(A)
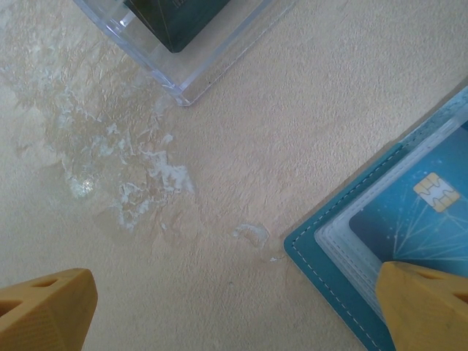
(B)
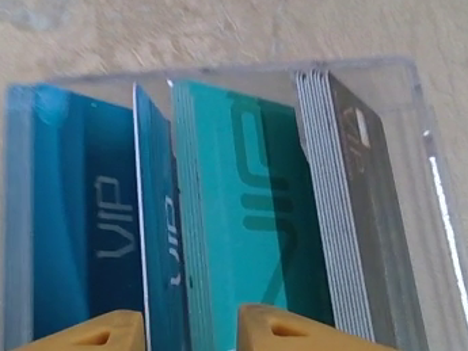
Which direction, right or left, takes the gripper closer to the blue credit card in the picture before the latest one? right
